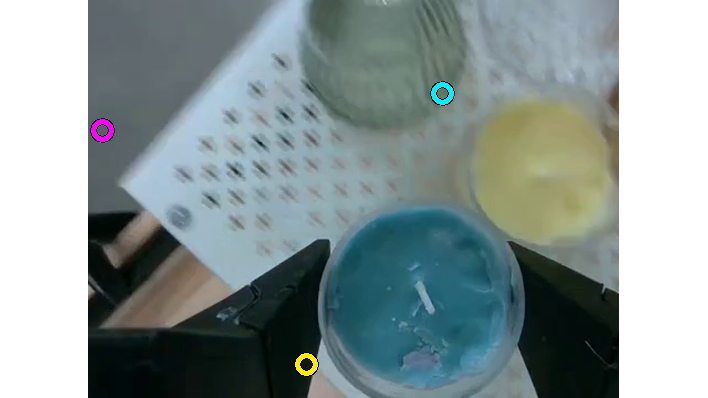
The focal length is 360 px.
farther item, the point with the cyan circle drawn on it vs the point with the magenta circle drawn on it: the point with the magenta circle drawn on it
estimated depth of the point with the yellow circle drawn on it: 8.2 cm
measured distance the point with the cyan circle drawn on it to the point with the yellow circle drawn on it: 11.4 cm
